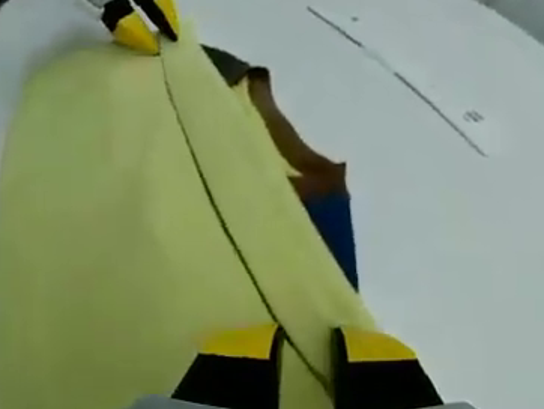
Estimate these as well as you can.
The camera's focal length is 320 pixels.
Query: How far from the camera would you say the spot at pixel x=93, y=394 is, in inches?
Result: 3.9 in
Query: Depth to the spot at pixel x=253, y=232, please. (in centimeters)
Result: 14.4 cm
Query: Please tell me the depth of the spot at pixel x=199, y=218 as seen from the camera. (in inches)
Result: 5.6 in
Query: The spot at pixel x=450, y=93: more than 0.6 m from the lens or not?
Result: Nope
